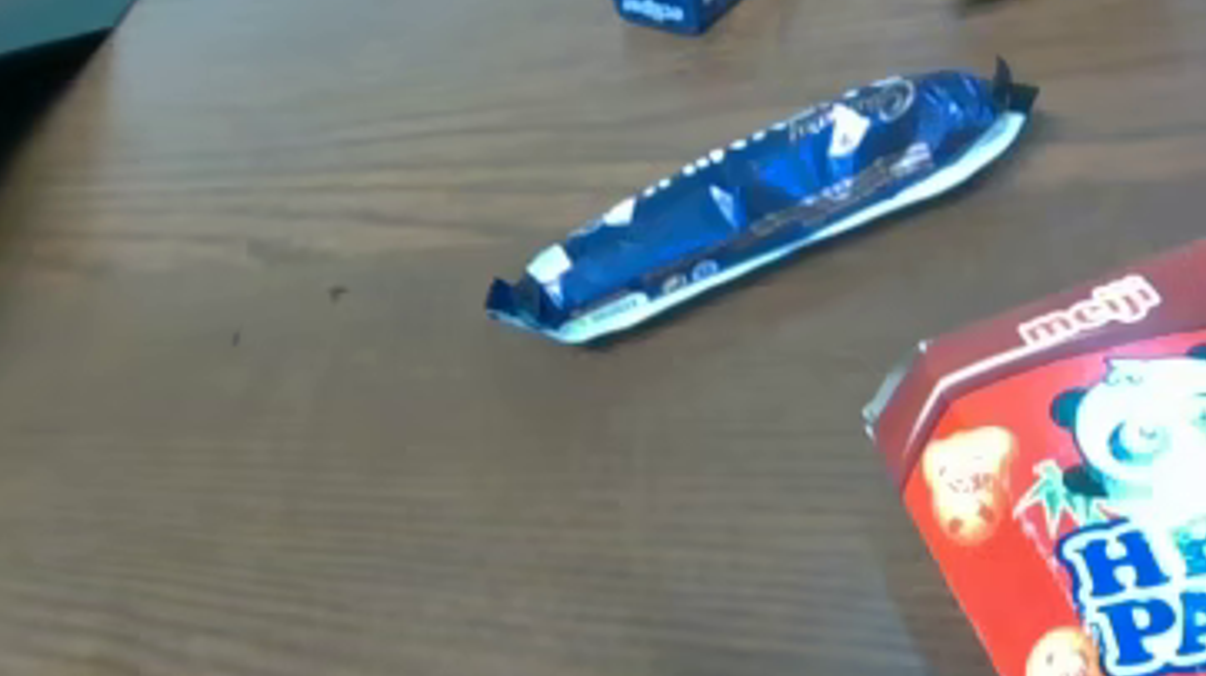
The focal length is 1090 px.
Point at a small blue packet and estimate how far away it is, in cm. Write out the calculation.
Position in the image: (884, 148)
Opposite edges: (491, 316), (1024, 87)
Size in pixels = sqrt((1024 - 491)^2 + (316 - 87)^2) = 580 px
True size: about 14.7 cm
Distance = focal length * true size / size in pixels = 1090 * 14.7 / 580 = 27.6 cm
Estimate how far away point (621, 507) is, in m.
0.265
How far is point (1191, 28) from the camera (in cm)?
29.0
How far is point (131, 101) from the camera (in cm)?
50.9
